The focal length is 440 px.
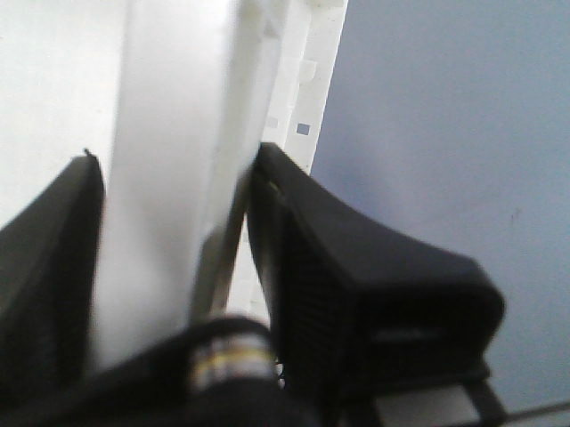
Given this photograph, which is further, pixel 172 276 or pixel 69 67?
pixel 69 67

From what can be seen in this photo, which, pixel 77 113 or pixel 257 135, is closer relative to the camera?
pixel 257 135

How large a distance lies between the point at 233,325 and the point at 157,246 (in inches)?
1.15

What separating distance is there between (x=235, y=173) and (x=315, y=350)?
0.134 ft

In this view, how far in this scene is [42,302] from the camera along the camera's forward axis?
0.071 meters

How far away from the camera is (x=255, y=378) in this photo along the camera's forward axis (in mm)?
52

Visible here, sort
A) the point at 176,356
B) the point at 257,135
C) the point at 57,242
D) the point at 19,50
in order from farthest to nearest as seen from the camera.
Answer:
the point at 19,50
the point at 257,135
the point at 57,242
the point at 176,356

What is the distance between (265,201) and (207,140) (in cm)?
2.9

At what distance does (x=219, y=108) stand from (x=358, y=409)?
5.2 cm

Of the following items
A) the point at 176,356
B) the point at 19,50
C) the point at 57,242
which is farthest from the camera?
the point at 19,50

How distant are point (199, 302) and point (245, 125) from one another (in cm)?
3.7

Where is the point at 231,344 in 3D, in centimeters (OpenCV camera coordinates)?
(-0.7, 1.9, 5.7)

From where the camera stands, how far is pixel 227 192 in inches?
3.68

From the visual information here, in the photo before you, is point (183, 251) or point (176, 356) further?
point (183, 251)

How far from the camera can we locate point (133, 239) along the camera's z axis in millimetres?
82

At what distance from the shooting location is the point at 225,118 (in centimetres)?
7.9

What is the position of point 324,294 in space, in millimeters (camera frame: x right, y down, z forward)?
(6, 15, 68)

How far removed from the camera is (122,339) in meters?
0.085

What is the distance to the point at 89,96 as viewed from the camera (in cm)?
30.6

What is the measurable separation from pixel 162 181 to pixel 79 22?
0.268 meters

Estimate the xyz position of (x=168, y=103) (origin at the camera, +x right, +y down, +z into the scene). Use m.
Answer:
(-0.020, -0.017, 0.076)

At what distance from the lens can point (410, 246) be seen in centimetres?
7.1

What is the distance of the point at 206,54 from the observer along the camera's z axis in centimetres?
7.3
